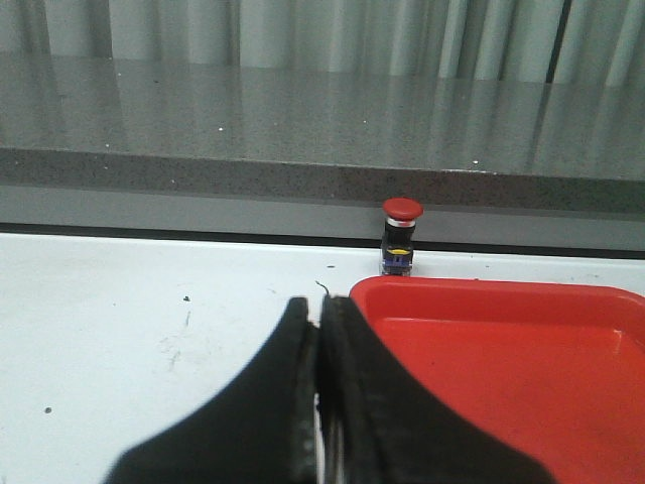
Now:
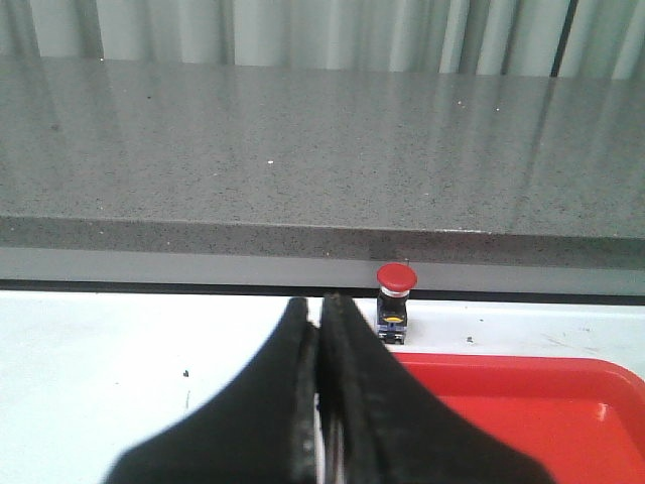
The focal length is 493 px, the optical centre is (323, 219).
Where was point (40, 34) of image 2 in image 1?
[52, 32]
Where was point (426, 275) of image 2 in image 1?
[431, 224]
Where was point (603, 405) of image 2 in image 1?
[617, 332]
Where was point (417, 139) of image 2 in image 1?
[419, 115]
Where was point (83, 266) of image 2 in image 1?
[84, 208]
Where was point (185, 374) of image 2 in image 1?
[186, 299]
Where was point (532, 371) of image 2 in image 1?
[543, 293]
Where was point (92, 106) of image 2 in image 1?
[100, 85]
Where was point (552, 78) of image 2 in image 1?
[548, 83]
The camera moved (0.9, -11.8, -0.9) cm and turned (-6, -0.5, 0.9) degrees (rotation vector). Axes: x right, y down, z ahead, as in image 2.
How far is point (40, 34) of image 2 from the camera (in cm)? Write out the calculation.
Match in image 1: (52, 32)
Lens distortion: small
Corrected for the turn = (52, 32) rotated by (6, 0.5, -0.9) degrees = (42, -24)
Disparity in y = -24 - 34 = -58 px
Pixels from centre = -24 - 219 = -243 px
Depth = (focal length * move down - pixels from centre * move ahead) / disparity = (493 * (-11.8) - (-243) * (-0.9)) / (-58) = (-5817.4 - 218.7) / (-58) = -6036.1 / (-58) = 104.1 cm
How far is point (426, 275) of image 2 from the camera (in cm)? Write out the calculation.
Match in image 1: (431, 224)
Lens distortion: small
Corrected for the turn = (431, 224) rotated by (6, 0.5, -0.9) degrees = (436, 170)
Disparity in y = 170 - 275 = -105 px
Pixels from centre = 170 - 219 = -49 px
Depth = (focal length * move down - pixels from centre * move ahead) / disparity = (493 * (-11.8) - (-49) * (-0.9)) / (-105) = (-5817.4 - 44.1) / (-105) = -5861.5 / (-105) = 55.8 cm
